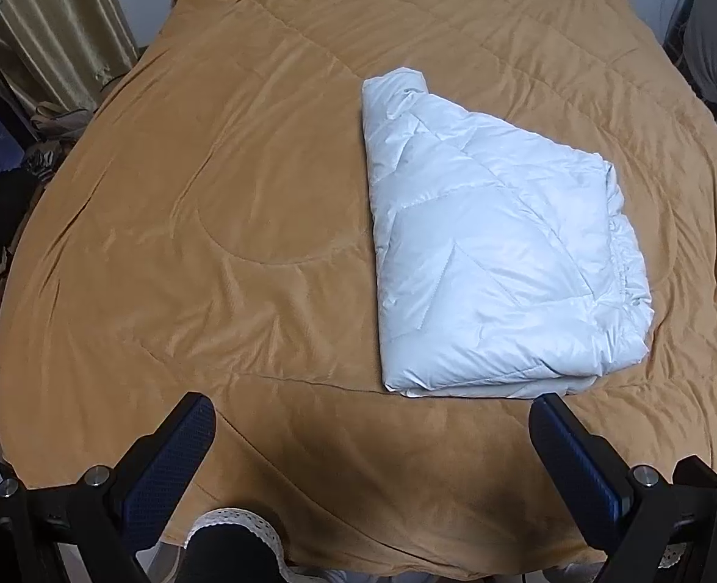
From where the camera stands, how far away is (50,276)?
1.431ft

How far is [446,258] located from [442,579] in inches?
31.77

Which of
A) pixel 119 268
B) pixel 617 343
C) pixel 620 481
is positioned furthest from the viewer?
pixel 119 268

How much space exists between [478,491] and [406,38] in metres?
0.81

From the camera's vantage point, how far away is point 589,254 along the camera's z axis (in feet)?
1.10

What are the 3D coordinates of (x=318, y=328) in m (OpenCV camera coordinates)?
(-0.044, 0.041, 0.418)

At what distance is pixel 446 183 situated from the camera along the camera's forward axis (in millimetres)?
378

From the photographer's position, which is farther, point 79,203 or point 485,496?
point 79,203

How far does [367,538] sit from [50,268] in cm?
57.1

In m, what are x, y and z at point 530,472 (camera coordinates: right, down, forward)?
(0.180, 0.192, 0.337)

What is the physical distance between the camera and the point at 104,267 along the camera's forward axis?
1.467 feet

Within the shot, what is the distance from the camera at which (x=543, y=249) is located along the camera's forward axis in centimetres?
33.6

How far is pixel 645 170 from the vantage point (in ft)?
1.68

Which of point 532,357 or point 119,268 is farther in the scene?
point 119,268

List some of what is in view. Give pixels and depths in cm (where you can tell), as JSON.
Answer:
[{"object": "tan quilted bedspread", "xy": [234, 170], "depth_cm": 51.2}, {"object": "chair", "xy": [716, 41]}]

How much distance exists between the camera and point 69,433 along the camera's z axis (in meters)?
0.35

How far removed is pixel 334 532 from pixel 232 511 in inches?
4.39

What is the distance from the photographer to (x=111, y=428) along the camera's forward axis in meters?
0.36
